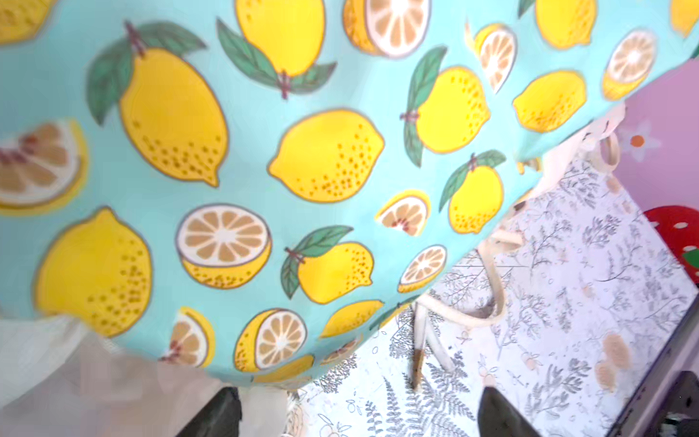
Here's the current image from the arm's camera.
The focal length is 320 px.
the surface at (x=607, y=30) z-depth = 13.8 centimeters
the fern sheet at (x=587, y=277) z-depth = 38.2 centimeters
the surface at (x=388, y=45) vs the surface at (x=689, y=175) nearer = The surface at (x=388, y=45)
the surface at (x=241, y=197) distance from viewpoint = 10.9 centimeters
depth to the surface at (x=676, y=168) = 47.0 centimeters
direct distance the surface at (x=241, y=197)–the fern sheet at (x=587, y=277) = 43.2 centimeters
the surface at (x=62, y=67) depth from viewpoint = 8.3 centimeters
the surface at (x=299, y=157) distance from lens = 11.0 centimeters
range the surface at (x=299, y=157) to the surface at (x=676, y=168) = 63.4 centimeters
